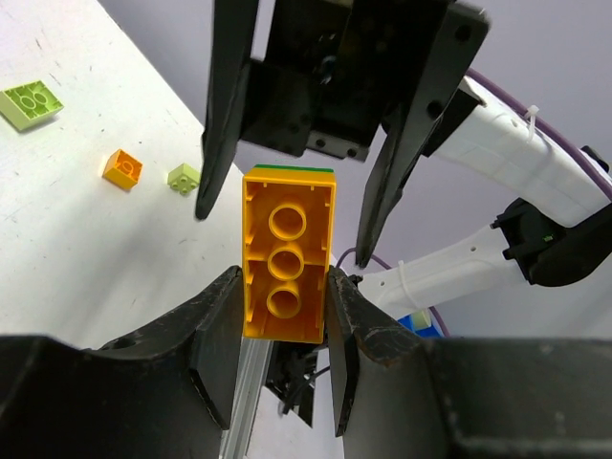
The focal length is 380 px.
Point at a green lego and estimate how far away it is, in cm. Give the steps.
Position in the image: (29, 104)
Edges: (20, 86), (38, 123)
Apparent size = sqrt((38 - 20)^2 + (123 - 86)^2) = 41 px
Actual size ≈ 3.8 cm
Distance = focal length * actual size / apparent size = 380 * 3.8 / 41 = 35.2 cm
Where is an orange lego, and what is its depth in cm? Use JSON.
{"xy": [288, 201], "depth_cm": 13.2}
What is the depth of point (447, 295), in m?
0.461
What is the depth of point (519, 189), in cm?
34.5
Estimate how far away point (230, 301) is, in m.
0.113
